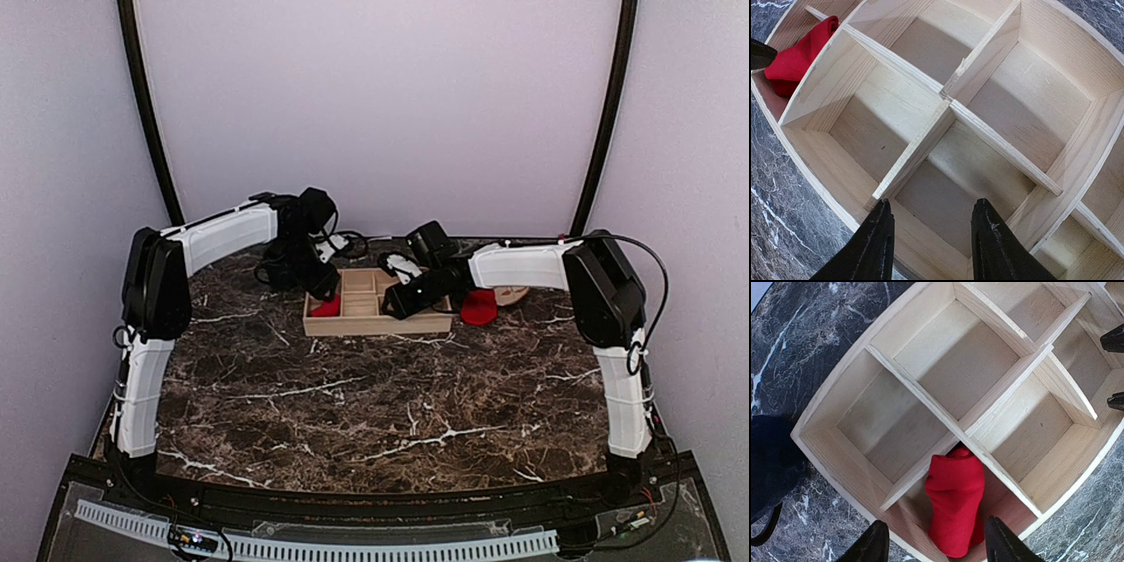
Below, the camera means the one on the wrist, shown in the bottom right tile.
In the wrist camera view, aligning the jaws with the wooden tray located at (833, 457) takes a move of 2.8 inches left and 0.5 inches up.
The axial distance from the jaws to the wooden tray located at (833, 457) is 1.7 inches.
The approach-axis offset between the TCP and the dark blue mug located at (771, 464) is 1.3 inches.
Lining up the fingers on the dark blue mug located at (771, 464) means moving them 4.9 inches left and 0.3 inches up.
